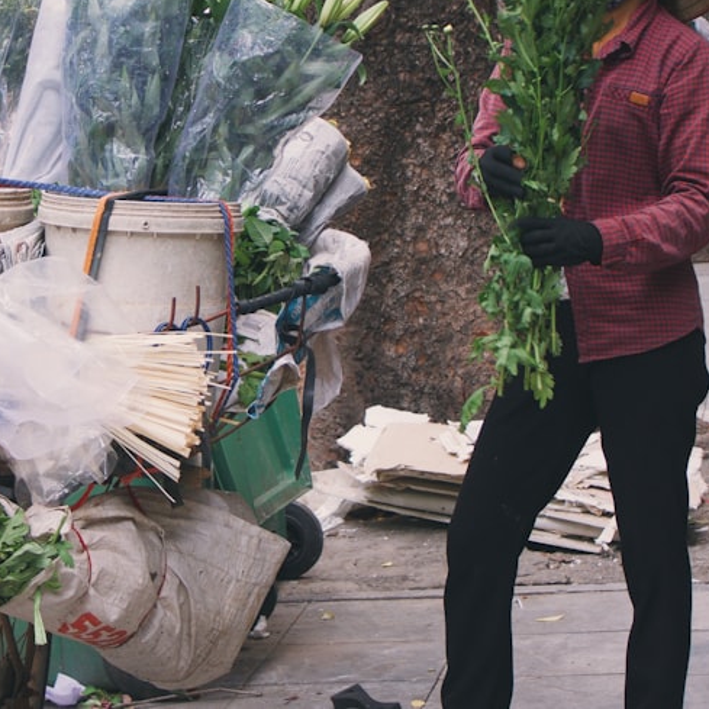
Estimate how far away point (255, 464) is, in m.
4.02
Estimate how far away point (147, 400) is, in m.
3.12
